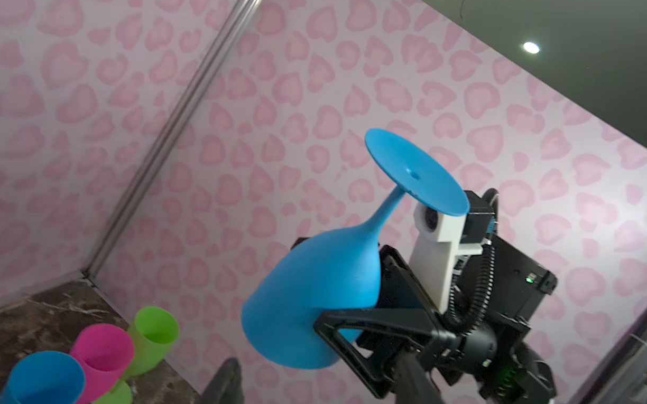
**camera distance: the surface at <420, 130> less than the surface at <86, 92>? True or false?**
false

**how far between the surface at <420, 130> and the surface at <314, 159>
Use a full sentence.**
The 3D distance between the surface at <420, 130> and the surface at <314, 159> comes to 238 millimetres.

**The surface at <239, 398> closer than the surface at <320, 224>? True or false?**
true

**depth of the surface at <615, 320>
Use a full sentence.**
The surface at <615, 320> lies at roughly 719 millimetres from the camera.

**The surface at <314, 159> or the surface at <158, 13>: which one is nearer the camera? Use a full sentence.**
Between the surface at <314, 159> and the surface at <158, 13>, the one that comes first in depth is the surface at <158, 13>.

